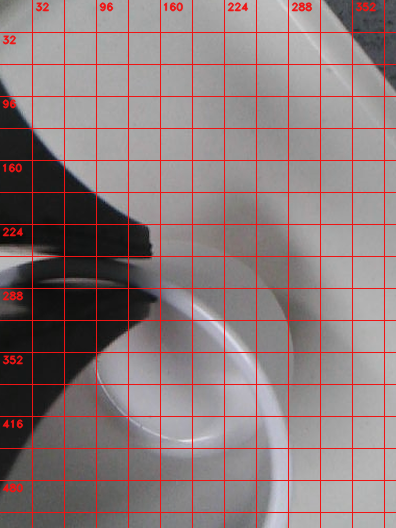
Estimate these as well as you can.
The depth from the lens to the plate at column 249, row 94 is 20.8 centimetres.
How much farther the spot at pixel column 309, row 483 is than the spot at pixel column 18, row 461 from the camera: 5.5 centimetres.
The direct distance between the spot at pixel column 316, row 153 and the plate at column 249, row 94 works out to 3.6 centimetres.
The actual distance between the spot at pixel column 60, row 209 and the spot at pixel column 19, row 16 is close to 16.8 centimetres.
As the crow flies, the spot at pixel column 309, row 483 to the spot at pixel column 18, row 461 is 12.0 centimetres.
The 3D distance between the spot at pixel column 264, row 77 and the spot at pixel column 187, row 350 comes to 11.3 centimetres.
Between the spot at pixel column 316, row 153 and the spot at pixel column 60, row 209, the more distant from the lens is the spot at pixel column 316, row 153.
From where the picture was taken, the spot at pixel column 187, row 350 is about 18.9 centimetres away.
